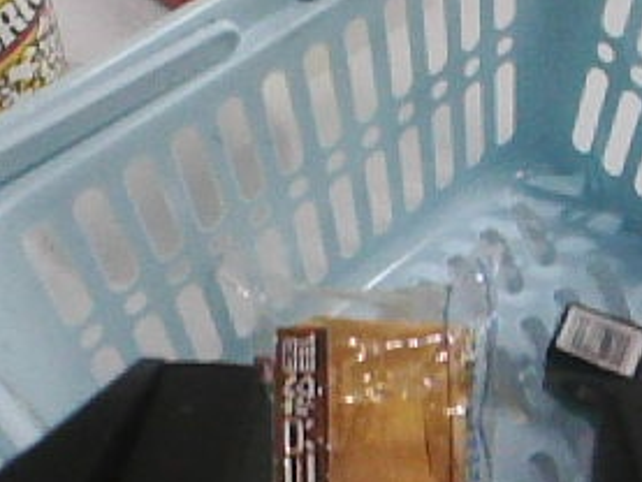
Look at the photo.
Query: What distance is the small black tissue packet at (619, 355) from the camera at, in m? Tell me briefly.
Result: Depth: 0.43 m.
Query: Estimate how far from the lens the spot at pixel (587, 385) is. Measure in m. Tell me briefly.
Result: About 0.44 m from the camera.
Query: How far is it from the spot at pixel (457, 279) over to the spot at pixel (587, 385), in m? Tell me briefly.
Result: Around 0.10 m.
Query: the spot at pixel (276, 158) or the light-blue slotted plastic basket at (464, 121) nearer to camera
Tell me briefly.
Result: That's the spot at pixel (276, 158).
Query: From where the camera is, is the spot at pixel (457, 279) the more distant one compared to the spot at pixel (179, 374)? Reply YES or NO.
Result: YES
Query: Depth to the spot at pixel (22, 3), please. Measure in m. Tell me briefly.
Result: Looks like 0.52 m.
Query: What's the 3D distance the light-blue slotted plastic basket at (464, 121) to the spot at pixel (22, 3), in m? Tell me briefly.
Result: Close to 0.20 m.
